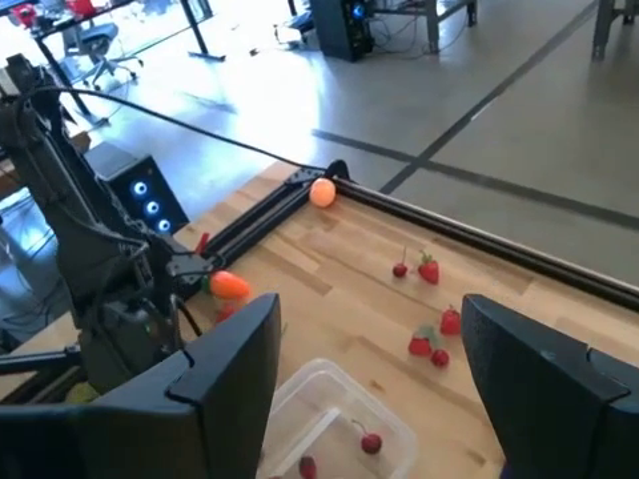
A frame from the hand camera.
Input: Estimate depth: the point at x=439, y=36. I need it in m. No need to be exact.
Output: That's 3.45 metres.
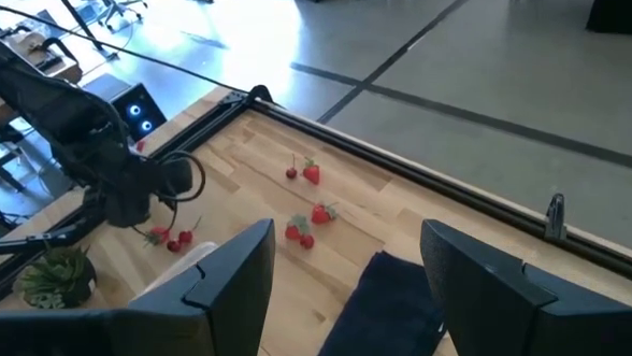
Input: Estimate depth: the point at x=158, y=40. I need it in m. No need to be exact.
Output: That's 3.98 metres.
